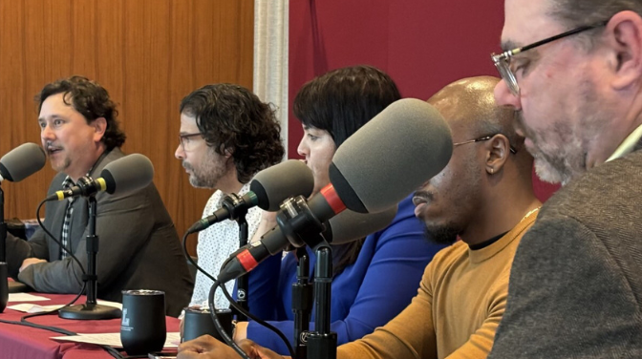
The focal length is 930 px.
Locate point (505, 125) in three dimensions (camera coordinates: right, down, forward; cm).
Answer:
(34, -10, 170)

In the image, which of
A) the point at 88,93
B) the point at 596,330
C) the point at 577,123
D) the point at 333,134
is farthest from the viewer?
the point at 88,93

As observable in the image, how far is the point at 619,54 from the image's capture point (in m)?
0.93

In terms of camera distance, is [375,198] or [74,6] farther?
[74,6]

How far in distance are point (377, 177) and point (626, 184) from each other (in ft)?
1.19

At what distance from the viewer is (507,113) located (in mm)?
1705

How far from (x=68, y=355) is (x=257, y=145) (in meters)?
1.24

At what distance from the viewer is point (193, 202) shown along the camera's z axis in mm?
5875

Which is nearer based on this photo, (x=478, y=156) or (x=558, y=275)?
(x=558, y=275)

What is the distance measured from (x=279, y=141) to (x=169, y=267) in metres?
0.56

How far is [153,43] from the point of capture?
18.7 ft

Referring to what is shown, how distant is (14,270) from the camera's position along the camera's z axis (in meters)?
3.38

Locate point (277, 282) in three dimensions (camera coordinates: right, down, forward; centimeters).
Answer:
(-11, 26, 237)

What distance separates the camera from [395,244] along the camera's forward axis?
6.30 ft

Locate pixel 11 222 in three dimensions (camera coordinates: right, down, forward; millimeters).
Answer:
(-1639, 230, 4972)

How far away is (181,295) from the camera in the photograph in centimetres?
319

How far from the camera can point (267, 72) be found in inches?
225

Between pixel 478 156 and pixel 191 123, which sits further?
pixel 191 123

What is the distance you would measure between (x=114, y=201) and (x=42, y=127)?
800 millimetres

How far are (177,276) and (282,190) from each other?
1.78 meters

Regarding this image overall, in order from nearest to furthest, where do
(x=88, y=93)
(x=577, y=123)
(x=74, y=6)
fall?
1. (x=577, y=123)
2. (x=88, y=93)
3. (x=74, y=6)

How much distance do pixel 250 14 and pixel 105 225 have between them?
10.4 ft

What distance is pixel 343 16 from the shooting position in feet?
14.5
